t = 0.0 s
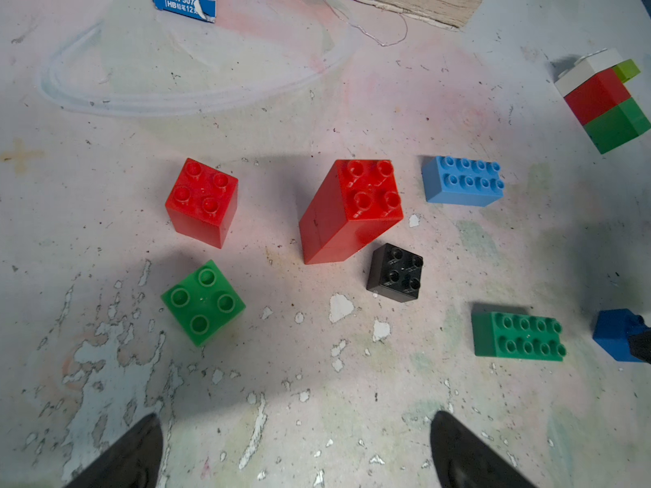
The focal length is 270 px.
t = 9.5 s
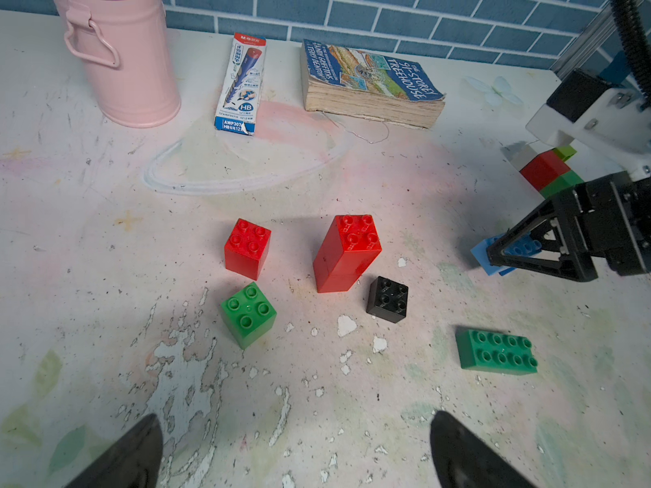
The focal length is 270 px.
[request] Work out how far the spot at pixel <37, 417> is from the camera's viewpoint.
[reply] approx. 6.5 inches
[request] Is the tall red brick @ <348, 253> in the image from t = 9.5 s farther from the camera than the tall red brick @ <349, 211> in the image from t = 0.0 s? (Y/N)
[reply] Y
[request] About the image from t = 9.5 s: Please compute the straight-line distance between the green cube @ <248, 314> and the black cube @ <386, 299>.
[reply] approx. 5.1 inches
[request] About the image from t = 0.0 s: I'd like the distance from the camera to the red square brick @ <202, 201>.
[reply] approx. 6.0 inches
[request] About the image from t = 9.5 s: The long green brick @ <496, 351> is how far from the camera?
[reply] approx. 10.8 inches
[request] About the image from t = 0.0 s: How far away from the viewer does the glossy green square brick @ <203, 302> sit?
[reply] approx. 5.4 inches
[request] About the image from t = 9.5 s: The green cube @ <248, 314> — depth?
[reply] approx. 8.0 inches
